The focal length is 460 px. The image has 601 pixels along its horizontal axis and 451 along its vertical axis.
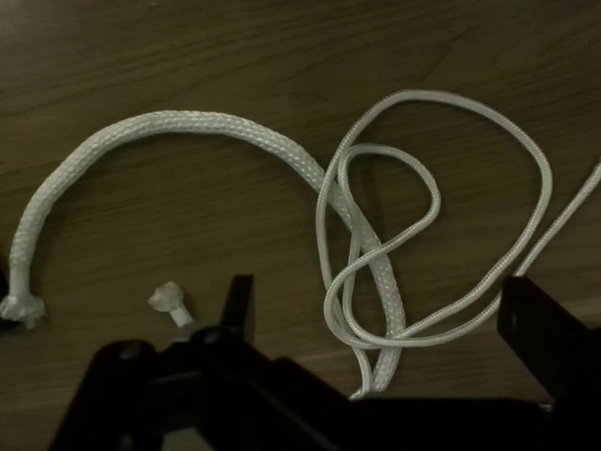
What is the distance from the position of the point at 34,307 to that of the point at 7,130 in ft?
0.389

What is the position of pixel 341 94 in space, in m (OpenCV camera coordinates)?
(0.025, -0.080, 0.281)

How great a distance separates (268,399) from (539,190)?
0.268 meters

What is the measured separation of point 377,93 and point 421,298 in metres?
0.139

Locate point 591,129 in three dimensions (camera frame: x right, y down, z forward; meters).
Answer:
(0.178, -0.059, 0.286)

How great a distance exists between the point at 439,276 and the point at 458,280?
0.043ft

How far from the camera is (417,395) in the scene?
334 mm

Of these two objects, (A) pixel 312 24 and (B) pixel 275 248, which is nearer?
(A) pixel 312 24

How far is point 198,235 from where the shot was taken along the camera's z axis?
0.305 m

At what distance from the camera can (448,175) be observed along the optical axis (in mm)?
293

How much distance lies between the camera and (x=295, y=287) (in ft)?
1.029

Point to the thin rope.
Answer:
(433, 95)

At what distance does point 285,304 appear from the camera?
31.6cm

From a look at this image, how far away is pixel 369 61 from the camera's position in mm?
276

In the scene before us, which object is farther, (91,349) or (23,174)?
(91,349)

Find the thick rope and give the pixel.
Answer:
(190, 122)

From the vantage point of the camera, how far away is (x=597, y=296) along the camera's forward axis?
0.313m

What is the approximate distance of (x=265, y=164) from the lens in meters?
0.293
